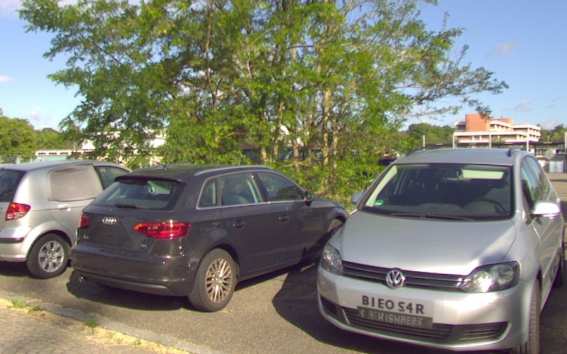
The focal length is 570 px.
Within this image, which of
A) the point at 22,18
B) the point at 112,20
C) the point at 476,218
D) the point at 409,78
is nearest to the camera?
the point at 476,218

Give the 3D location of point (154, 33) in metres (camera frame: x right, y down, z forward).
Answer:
(-2.69, -2.90, 11.51)

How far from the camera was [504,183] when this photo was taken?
621 centimetres

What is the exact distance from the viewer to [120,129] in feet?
42.2

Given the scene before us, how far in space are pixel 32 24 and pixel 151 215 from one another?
7901 mm

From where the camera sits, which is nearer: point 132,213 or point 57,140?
point 132,213

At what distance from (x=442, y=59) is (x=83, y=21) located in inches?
305

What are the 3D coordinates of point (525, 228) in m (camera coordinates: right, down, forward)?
(1.86, 0.38, 4.70)

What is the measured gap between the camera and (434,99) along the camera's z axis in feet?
57.6

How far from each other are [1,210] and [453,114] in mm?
11304

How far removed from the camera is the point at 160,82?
40.1ft

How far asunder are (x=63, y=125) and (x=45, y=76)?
93.5 inches

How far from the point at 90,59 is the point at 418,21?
10.1 m

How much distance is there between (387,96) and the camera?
12.7 m

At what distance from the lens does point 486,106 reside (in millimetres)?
16141

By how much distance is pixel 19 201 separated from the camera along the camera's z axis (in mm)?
6813

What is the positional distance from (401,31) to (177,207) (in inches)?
511

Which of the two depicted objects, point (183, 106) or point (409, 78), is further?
point (409, 78)

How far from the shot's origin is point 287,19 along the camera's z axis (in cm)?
1195

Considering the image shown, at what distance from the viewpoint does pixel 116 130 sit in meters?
12.2

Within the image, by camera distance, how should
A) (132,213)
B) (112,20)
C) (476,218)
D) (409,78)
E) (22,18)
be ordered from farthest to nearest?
1. (409,78)
2. (112,20)
3. (22,18)
4. (132,213)
5. (476,218)

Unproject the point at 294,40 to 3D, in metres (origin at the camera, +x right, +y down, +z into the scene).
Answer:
(0.20, -2.80, 11.88)

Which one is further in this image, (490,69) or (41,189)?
(490,69)
